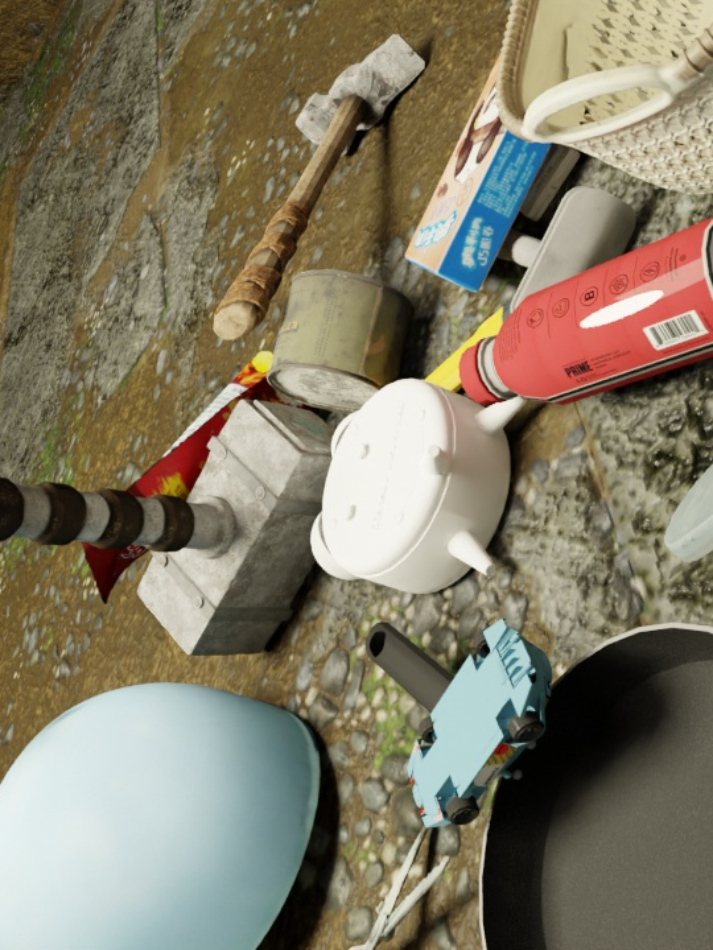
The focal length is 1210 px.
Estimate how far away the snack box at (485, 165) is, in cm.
76.7
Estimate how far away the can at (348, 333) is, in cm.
84.6
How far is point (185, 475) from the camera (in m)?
0.868
